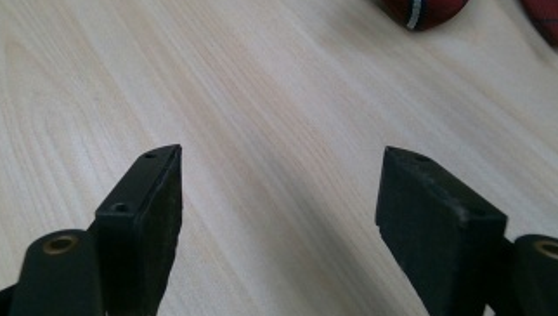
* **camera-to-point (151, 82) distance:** 0.168 m
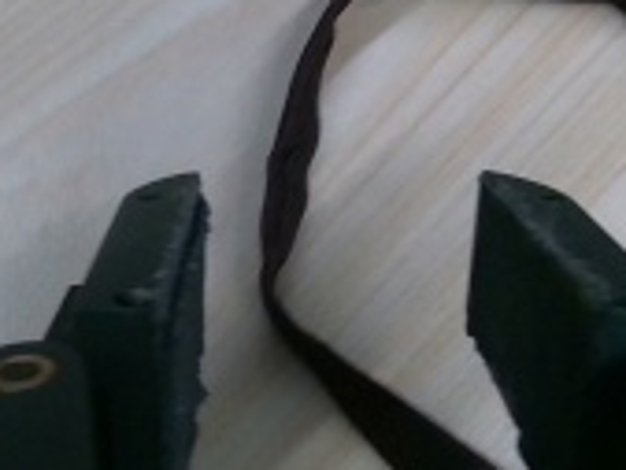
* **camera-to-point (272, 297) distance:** 0.129 m
